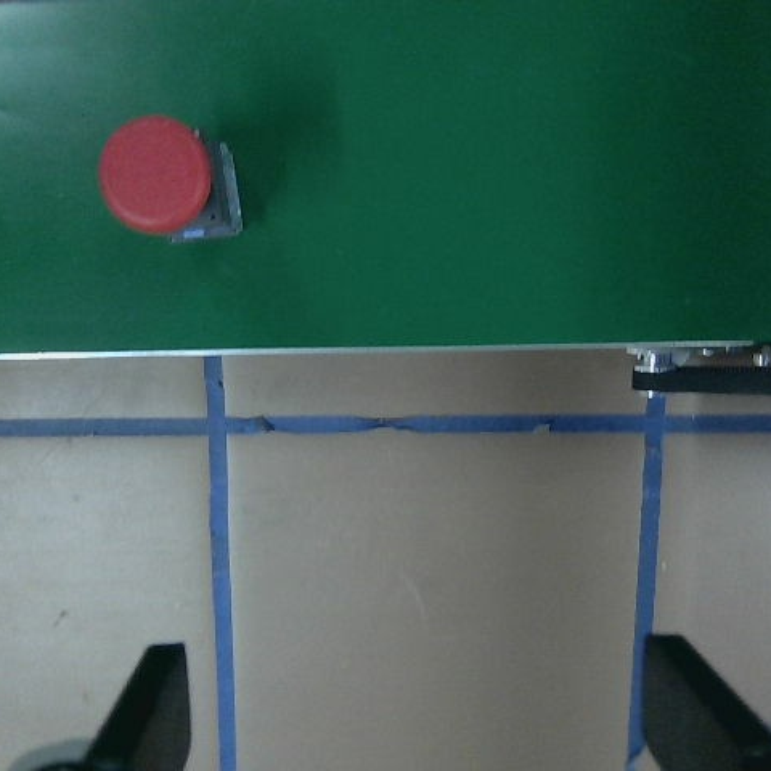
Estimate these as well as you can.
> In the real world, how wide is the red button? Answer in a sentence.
The red button has a width of 3.9 centimeters.
